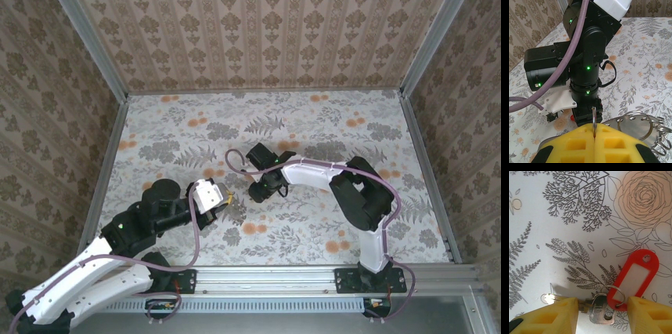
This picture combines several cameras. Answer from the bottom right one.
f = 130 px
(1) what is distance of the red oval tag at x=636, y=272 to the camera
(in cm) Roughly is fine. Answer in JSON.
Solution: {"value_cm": 9}
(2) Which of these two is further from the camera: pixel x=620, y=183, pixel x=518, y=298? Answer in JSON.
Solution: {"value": "pixel x=518, y=298"}
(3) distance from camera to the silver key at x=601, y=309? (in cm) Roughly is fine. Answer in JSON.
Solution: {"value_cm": 10}
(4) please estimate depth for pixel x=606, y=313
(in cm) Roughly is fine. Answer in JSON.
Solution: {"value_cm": 10}
